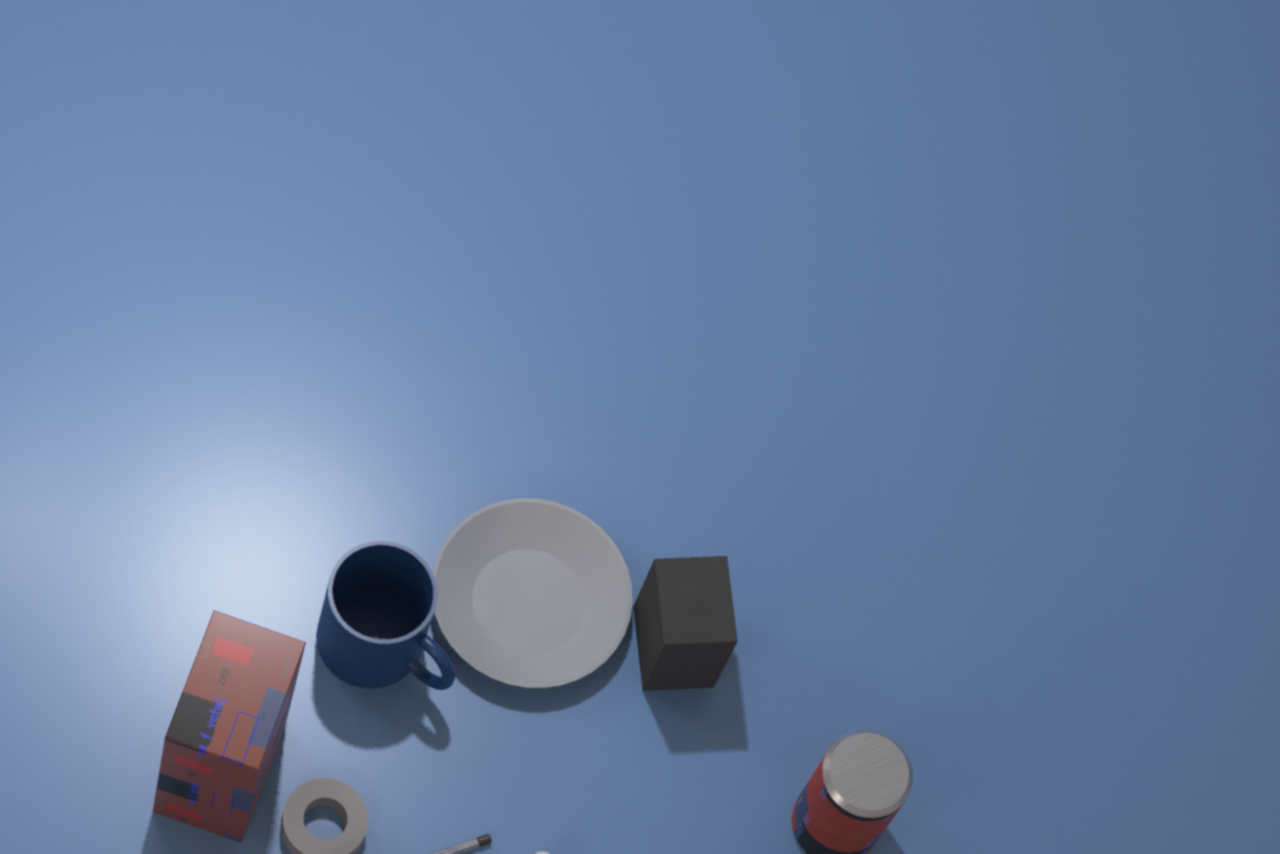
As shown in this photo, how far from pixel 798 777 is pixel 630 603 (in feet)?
0.589

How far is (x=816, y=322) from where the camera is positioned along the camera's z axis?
3138 millimetres

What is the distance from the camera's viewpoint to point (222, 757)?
2745 mm

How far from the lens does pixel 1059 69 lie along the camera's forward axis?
3.267 meters

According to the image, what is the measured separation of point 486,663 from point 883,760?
0.308 metres

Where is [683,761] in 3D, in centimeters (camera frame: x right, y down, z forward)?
(3.2, 24.7, 297.4)

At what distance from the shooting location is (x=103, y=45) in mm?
3134

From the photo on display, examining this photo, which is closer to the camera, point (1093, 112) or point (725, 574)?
point (725, 574)

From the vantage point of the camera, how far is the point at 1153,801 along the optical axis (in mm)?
3022

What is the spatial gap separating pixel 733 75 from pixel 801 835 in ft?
2.106

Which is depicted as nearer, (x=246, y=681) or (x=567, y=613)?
(x=246, y=681)

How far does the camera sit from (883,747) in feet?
9.423

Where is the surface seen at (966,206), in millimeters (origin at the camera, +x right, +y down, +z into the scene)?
(260, -176, 3202)

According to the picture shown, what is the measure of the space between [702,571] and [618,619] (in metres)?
0.093

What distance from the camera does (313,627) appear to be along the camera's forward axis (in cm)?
296.9

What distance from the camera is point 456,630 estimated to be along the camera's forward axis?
2.968m
